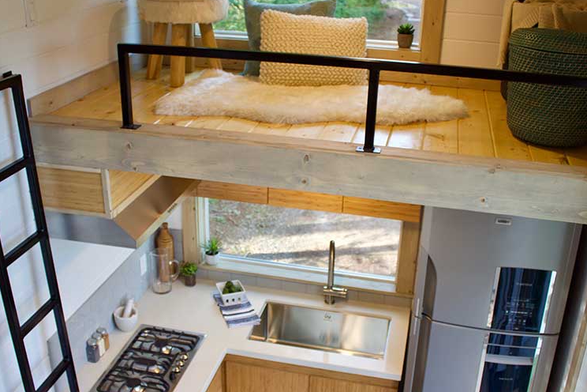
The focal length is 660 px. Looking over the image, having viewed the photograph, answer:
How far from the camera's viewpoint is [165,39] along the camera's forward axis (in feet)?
10.5

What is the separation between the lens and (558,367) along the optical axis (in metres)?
3.11

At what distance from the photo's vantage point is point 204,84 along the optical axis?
10.0 ft

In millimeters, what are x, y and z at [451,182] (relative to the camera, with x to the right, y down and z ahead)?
(542, -47, 2278)

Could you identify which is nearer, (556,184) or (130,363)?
(556,184)

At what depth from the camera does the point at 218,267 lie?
404 centimetres

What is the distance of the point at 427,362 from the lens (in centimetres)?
317

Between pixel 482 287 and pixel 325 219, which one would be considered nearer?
pixel 482 287

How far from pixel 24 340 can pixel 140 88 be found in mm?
1248

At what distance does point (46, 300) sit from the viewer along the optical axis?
2760mm

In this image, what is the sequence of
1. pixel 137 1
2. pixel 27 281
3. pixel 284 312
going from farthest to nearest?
pixel 284 312
pixel 137 1
pixel 27 281

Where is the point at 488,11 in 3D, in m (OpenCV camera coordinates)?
(0.93, -0.87, 3.18)

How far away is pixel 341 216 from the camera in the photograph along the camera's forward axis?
3.82 m

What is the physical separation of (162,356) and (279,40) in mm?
1651

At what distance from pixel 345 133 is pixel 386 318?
1.51 meters

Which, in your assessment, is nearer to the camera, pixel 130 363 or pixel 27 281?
pixel 27 281

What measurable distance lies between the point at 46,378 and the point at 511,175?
6.71 ft

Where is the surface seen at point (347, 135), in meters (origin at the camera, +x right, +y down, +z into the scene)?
(0.20, -0.23, 2.52)

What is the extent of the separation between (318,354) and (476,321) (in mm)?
820

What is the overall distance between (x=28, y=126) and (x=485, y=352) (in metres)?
2.22

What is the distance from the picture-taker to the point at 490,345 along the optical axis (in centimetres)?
309

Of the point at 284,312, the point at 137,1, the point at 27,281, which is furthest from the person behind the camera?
the point at 284,312

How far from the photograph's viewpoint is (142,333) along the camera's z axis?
3502mm
